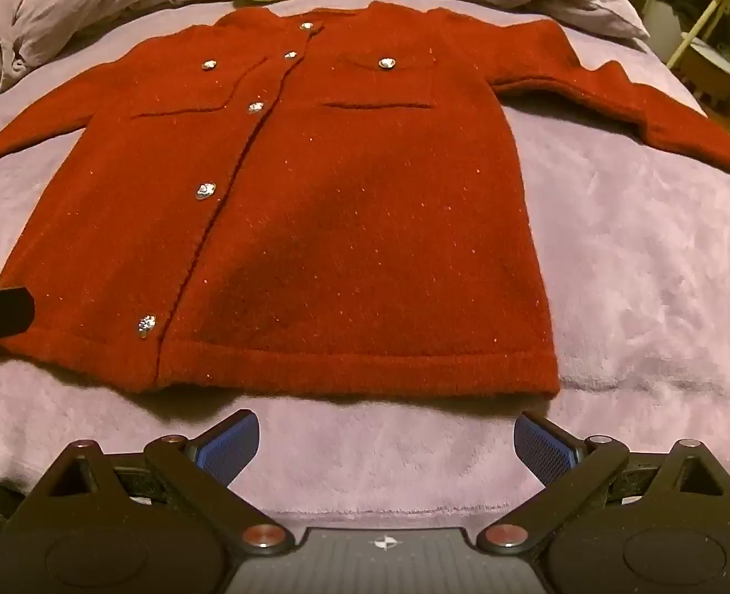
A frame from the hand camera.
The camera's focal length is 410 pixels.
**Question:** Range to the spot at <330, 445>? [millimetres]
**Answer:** approx. 218 mm

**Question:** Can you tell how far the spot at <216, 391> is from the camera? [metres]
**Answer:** approx. 0.235 m

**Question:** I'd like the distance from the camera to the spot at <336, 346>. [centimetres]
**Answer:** approx. 23.1 cm

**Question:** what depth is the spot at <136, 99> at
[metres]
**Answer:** approx. 0.380 m

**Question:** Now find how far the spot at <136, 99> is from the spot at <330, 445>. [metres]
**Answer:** approx. 0.425 m

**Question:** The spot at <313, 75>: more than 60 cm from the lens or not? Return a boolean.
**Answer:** false

